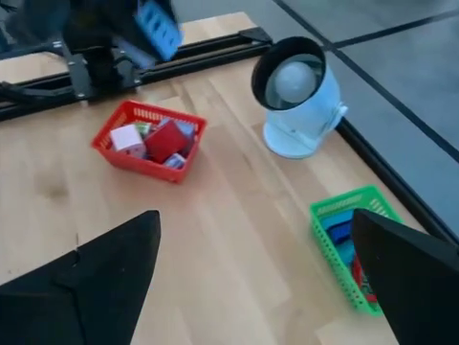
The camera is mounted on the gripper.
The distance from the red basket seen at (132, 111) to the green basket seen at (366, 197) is 40.8 cm.
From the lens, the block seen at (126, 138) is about 47.7 cm away.
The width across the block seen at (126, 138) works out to 4.4 cm.
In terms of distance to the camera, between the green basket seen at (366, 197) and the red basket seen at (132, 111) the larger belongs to the red basket.
